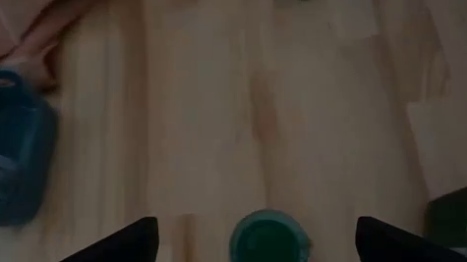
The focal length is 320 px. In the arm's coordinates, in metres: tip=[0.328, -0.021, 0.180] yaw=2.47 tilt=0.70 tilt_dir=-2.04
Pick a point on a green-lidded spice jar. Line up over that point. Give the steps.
Green-lidded spice jar: pixel (270, 250)
Spot straight below the gripper: (272, 255)
Gap right in the picture ≈ 0.000 m
Gap up in the picture ≈ 0.002 m
Picture right, in the arm's axes = (cos(yaw), sin(yaw)) = (cos(2.47), sin(2.47)) = (-0.783, 0.622)
Picture up, in the arm's axes = (-sin(yaw), cos(yaw)) = (-0.622, -0.783)
Move = gap right * picture right + gap up * picture up = 0.000 * (-0.783, 0.622) + 0.002 * (-0.622, -0.783) = (-0.001, -0.002) m
Target = tip + move = (0.328, -0.021) + (-0.001, -0.002) = (0.327, -0.023) m
Length of the move = sqrt((-0.001)^2 + (-0.002)^2) = 0.002 m
Already lined up (within 0.02 m)? 0.002 < 0.02, so yes
